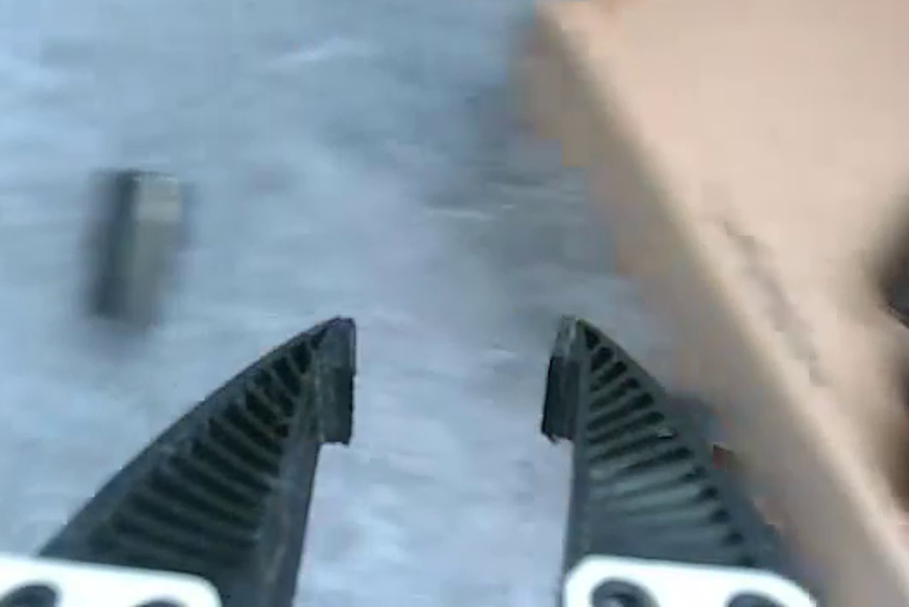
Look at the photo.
The sleeve is roughly 2.2 cm across.
The camera sees the sleeve at a depth of 17.2 cm.
The true length of the sleeve, not its pixel size, is 3.5 cm.
